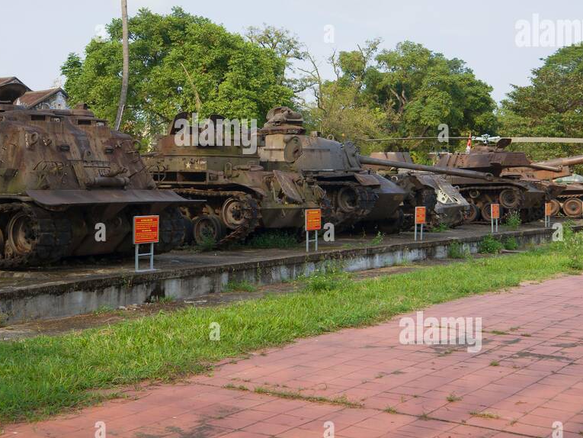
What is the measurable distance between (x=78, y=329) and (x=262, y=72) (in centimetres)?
2870

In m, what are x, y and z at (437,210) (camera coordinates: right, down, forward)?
(3.90, -0.25, 24.14)

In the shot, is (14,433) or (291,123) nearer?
(14,433)

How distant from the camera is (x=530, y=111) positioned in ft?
171

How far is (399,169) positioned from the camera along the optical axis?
25.5 meters

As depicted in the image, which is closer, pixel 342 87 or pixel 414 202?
pixel 414 202

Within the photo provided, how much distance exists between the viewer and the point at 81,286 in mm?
10230

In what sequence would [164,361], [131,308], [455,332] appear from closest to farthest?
[164,361], [455,332], [131,308]

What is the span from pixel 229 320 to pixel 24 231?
3.93 metres

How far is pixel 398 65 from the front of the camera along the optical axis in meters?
55.2

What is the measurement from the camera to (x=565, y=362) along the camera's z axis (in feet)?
25.5

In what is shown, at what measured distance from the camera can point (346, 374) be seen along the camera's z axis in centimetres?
716

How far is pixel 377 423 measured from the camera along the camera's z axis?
5.69 meters

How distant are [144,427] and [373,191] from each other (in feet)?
49.8

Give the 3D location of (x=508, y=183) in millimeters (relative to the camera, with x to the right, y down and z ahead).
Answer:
(6829, -1138, 28425)

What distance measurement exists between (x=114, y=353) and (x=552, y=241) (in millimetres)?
17228

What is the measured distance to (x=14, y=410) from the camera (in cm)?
567

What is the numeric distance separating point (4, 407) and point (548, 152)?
46.4 metres

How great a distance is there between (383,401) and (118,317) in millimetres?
4571

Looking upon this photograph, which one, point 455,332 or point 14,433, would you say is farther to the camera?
point 455,332

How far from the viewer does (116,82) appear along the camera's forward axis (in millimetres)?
36239

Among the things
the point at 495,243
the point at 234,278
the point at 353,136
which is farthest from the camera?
the point at 353,136

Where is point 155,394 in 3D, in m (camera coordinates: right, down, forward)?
(-0.98, 1.27, 6.38)
